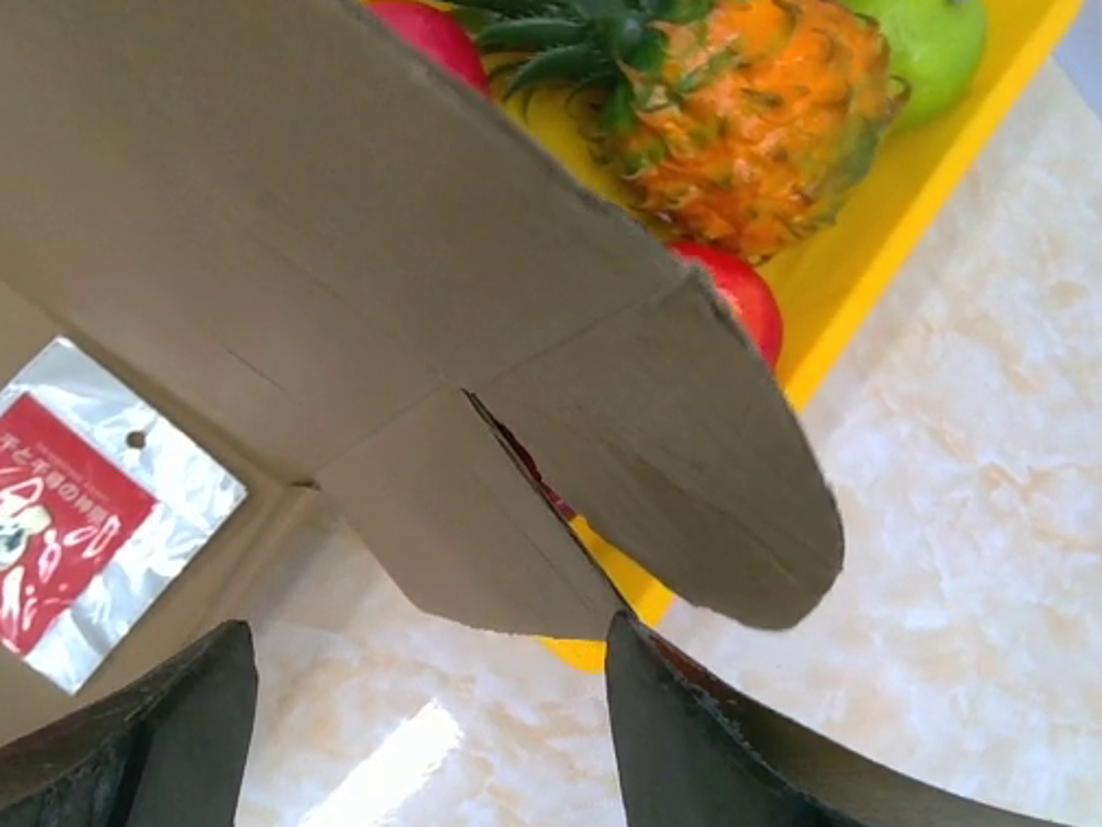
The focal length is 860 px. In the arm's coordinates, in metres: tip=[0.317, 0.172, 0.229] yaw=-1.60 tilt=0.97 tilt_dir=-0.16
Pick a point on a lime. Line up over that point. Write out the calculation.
Lime: at (937, 31)
Spot straight below the gripper: (336, 615)
Error right in the picture ≈ 0.228 m
Error up in the picture ≈ 0.238 m
Picture right, in the arm's axes = (cos(yaw), sin(yaw)) = (cos(-1.60), sin(-1.60)) = (-0.029, -1.000)
Picture up, in the arm's axes = (-sin(yaw), cos(yaw)) = (1.000, -0.029)
Move = error right * picture right + error up * picture up = 0.228 * (-0.029, -1.000) + 0.238 * (1.000, -0.029) = (0.231, -0.235) m
Target = tip + move = (0.317, 0.172) + (0.231, -0.235) = (0.548, -0.063) m
Length of the move = sqrt(0.231^2 + (-0.235)^2) = 0.330 m
Lined up already (within 0.02 m)? 0.330 >= 0.02, so no
